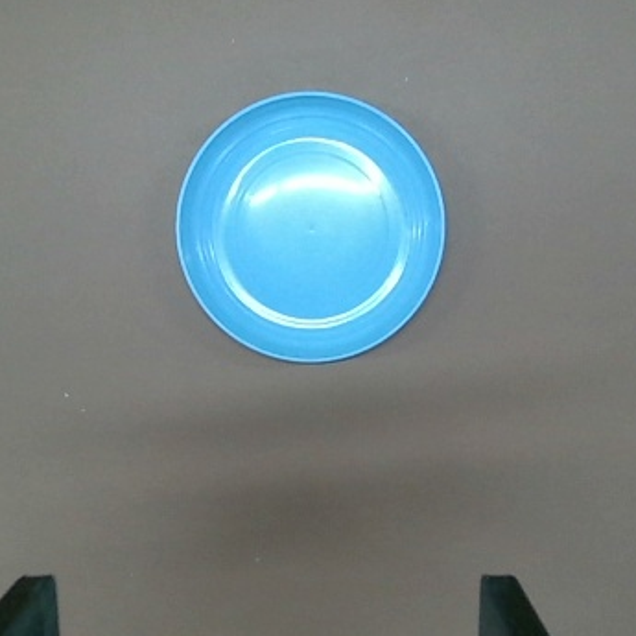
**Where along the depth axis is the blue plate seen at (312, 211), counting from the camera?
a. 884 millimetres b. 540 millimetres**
b

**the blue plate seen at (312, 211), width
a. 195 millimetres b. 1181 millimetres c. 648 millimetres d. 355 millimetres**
a

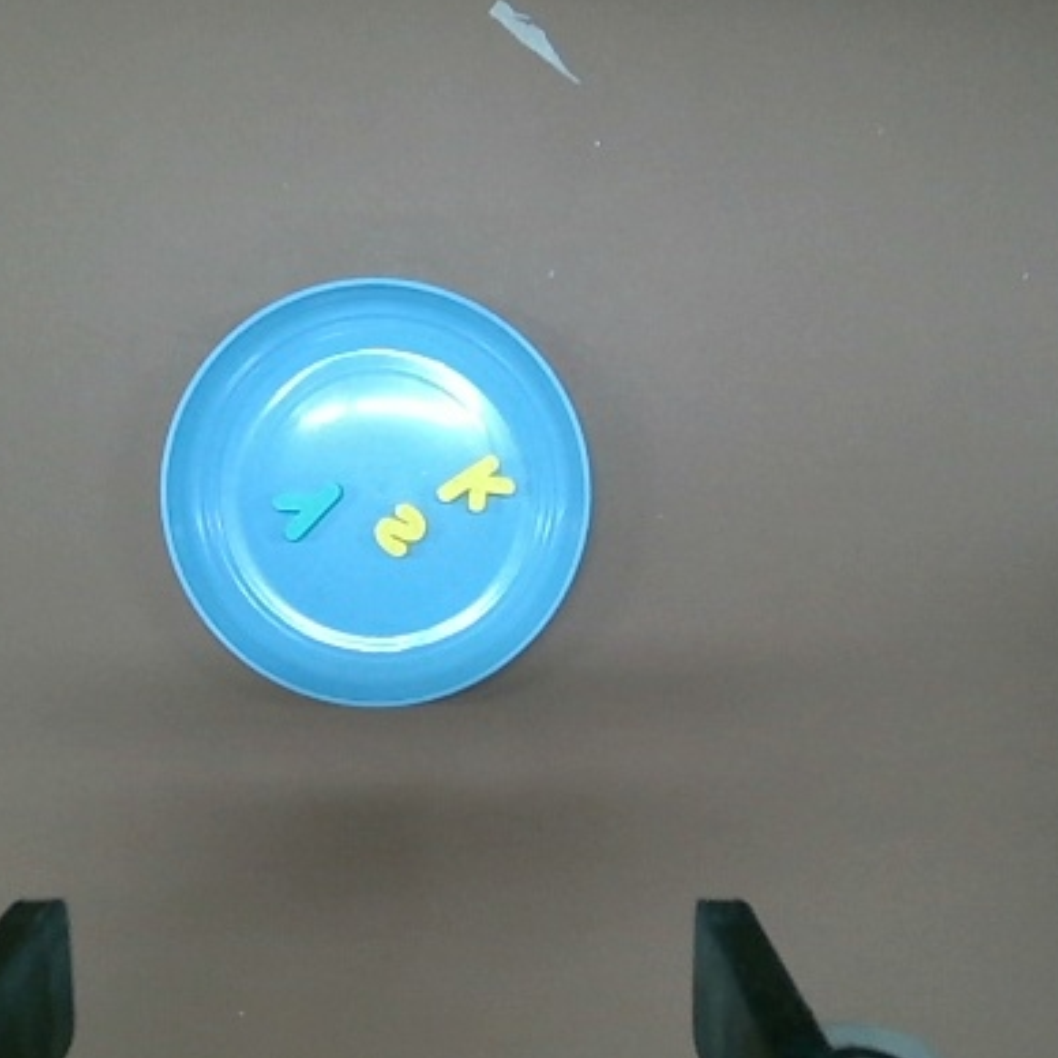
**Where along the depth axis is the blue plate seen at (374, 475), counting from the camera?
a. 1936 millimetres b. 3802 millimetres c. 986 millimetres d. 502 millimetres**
d

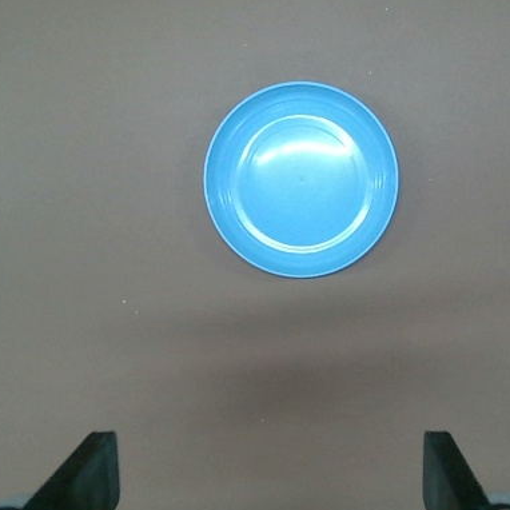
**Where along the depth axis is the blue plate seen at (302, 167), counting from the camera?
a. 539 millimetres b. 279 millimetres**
a

